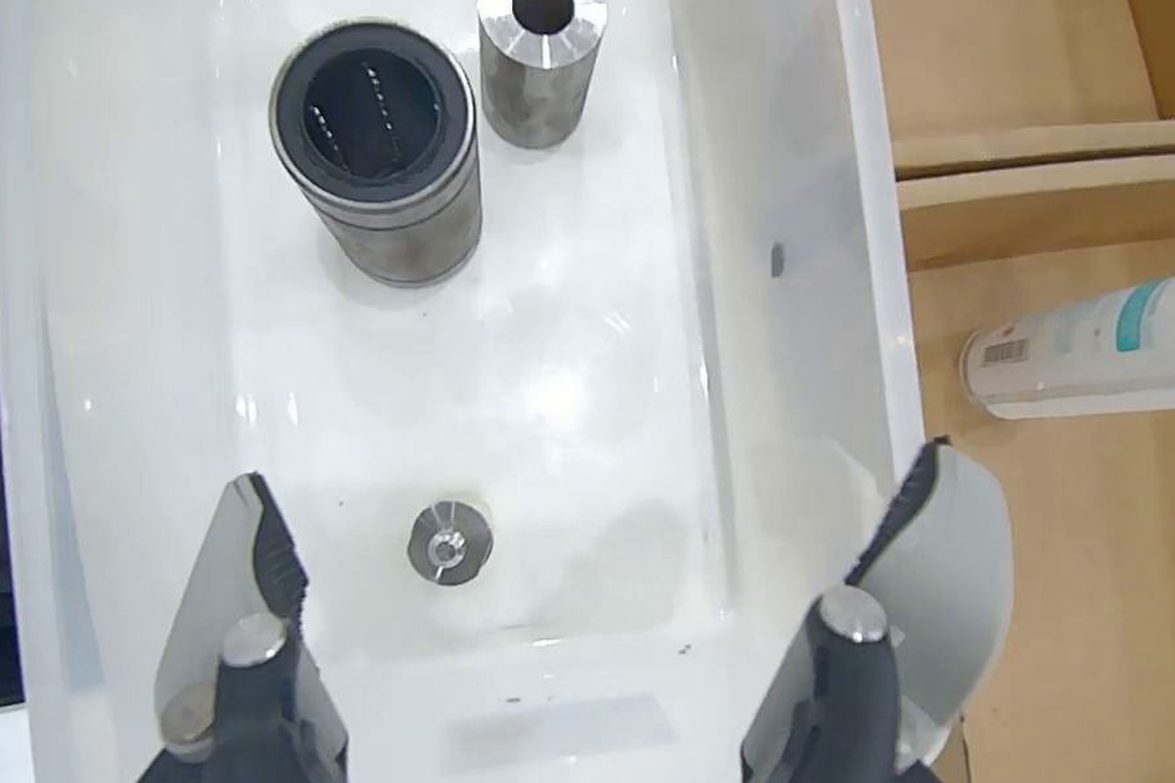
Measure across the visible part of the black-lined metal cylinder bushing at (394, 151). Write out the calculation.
Physical span ~ 4.8 cm
Endpoints: (281, 158), (476, 147)
Span in the image = sqrt((476 - 281)**2 + (158 - 147)**2) = 195 px
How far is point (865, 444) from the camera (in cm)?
15.3
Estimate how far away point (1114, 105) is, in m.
0.256
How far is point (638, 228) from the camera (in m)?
0.234
